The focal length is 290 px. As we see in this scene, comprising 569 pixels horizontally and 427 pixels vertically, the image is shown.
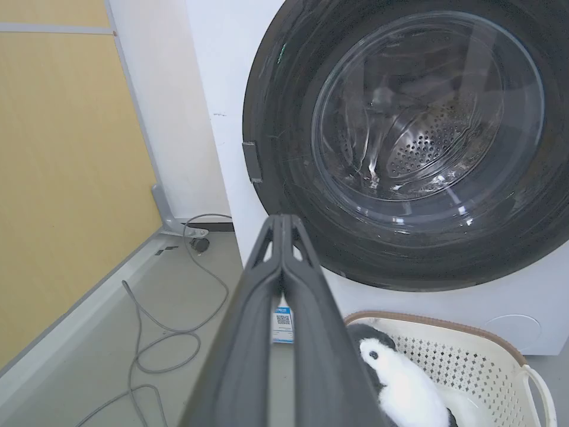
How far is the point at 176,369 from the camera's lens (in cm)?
70.3

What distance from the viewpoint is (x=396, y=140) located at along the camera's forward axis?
462 millimetres

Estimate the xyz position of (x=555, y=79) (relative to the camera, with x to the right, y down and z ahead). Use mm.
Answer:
(328, -162, 325)

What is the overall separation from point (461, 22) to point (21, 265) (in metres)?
0.995

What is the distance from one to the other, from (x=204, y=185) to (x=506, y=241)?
99.1 cm

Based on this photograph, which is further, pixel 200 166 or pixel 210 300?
pixel 200 166

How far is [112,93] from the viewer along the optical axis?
0.914 m

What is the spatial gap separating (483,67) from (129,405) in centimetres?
90.8

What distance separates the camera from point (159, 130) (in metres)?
1.068

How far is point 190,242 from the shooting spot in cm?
120.6

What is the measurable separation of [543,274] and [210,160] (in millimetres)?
1000

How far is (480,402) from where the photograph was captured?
1.687 feet

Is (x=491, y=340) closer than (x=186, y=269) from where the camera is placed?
Yes

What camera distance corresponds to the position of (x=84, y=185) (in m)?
0.848

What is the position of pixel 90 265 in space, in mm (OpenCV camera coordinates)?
(-592, 159, 885)

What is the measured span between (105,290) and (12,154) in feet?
1.626

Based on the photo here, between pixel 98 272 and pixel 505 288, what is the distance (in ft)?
3.482

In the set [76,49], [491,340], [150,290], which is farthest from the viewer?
[150,290]

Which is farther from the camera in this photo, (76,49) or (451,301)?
(76,49)

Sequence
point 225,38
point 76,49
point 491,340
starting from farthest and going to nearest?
point 76,49 → point 491,340 → point 225,38

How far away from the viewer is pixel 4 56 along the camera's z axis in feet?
1.997

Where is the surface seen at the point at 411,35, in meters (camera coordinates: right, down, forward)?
(0.164, -0.231, 0.360)

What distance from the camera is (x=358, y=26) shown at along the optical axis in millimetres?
344
